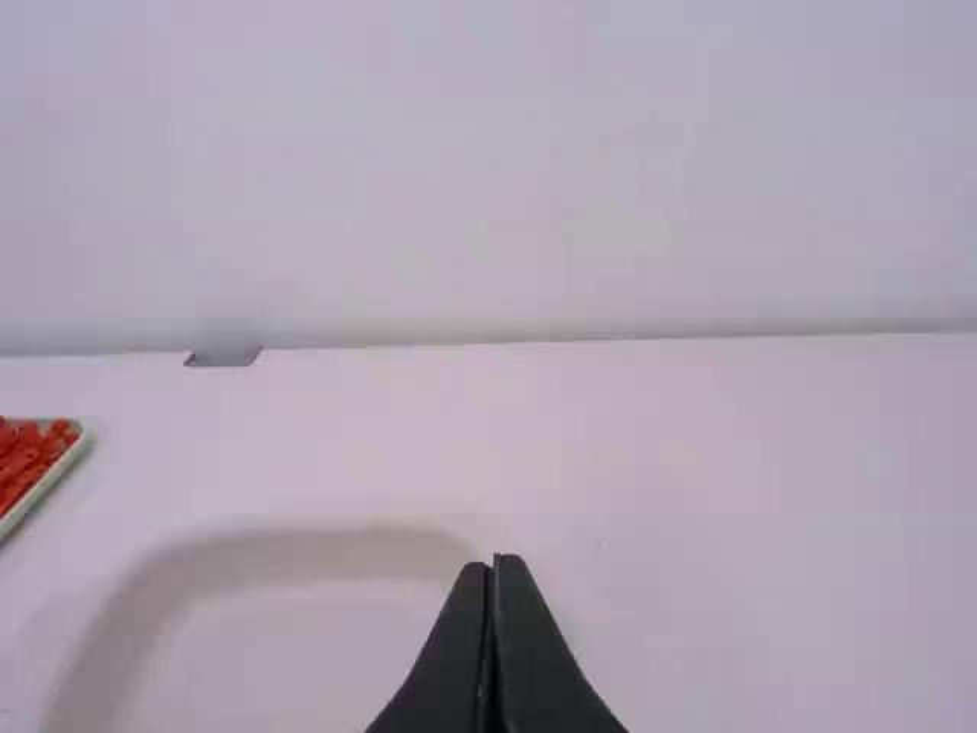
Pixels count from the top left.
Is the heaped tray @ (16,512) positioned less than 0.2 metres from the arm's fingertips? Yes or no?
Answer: No.
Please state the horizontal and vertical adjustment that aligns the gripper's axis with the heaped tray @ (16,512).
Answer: Left: 0.300 metres, then down: 0.169 metres.
